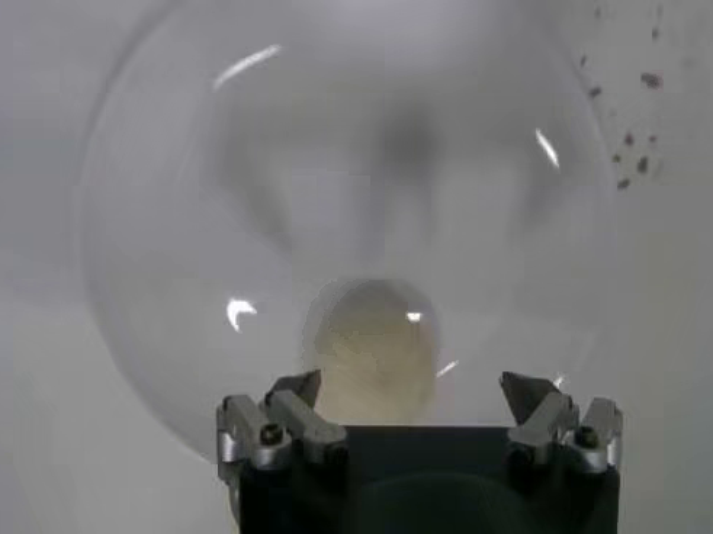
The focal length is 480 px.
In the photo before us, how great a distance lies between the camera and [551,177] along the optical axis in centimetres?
29.8

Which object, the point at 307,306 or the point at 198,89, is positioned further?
the point at 307,306

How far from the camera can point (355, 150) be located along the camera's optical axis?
0.965ft

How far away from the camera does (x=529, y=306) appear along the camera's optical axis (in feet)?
1.034

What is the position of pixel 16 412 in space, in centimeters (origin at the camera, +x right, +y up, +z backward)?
(-20.6, -8.9, -30.2)

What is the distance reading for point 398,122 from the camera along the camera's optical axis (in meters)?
0.293

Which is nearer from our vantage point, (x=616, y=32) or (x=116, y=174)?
(x=116, y=174)

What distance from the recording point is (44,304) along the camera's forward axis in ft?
0.969

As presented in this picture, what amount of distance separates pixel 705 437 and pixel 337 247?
12.70 inches

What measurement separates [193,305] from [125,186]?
7.9cm

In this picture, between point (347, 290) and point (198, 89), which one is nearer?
point (198, 89)

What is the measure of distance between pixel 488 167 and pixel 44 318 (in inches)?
11.31

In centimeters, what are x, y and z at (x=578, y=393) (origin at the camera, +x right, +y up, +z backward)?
(16.2, -9.3, -33.5)

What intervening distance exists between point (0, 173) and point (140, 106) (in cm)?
9.2

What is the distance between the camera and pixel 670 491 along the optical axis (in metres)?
0.354

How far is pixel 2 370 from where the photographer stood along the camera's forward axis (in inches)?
11.73

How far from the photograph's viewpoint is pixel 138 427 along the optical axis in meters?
0.310

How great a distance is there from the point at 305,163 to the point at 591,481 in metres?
0.225

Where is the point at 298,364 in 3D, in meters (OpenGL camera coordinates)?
(-0.037, -0.063, -0.312)

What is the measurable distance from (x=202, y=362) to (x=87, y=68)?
0.183 metres

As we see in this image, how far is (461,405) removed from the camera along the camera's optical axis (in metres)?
0.323
